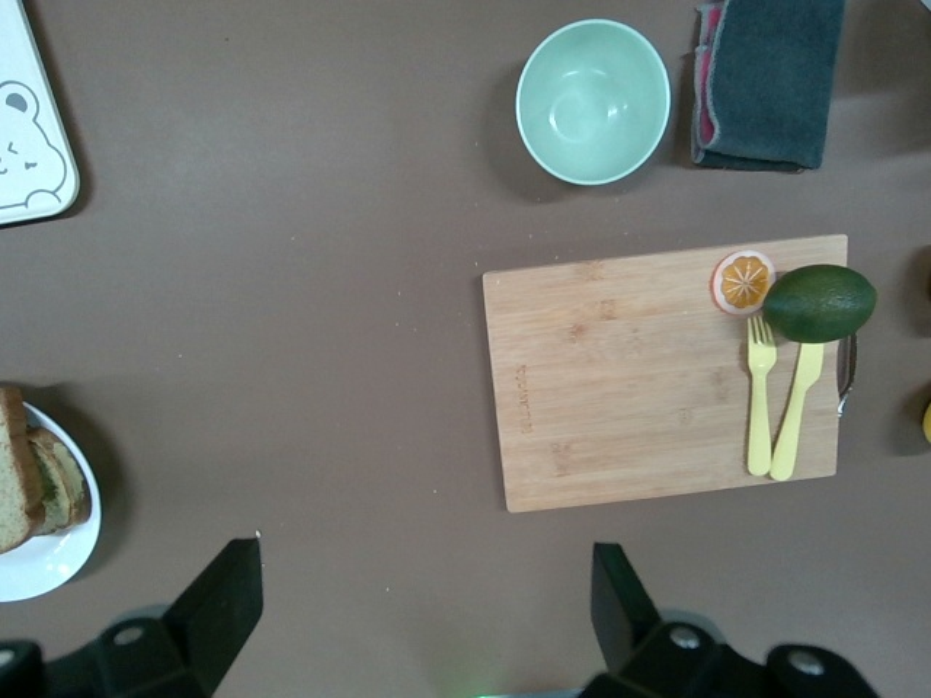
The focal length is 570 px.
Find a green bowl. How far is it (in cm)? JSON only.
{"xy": [592, 87], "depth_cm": 46.4}
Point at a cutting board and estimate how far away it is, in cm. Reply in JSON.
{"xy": [621, 377], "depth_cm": 52.5}
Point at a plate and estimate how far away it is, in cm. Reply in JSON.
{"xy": [44, 563], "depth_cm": 55.0}
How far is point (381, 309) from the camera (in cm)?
52.2
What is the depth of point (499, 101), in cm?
48.2
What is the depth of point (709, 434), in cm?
54.1
